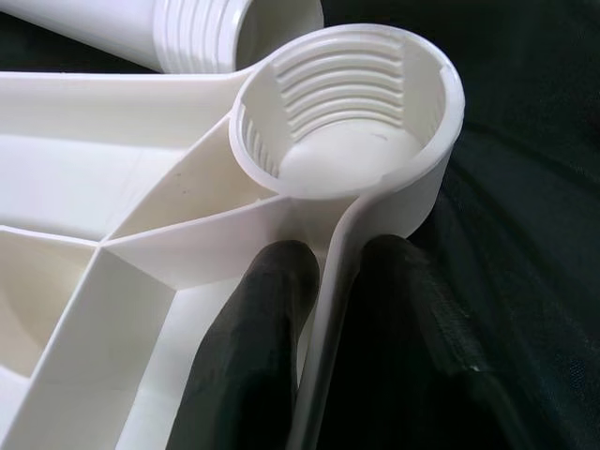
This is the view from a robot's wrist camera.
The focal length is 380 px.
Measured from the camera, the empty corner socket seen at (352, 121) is 12.2 cm away.
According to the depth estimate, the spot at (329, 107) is 11.8 cm from the camera.
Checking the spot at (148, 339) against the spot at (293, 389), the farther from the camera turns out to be the spot at (148, 339).
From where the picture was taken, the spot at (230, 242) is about 9.7 cm away.
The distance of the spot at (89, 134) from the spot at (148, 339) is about 8.7 cm.
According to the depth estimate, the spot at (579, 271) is 9.5 cm from the camera.
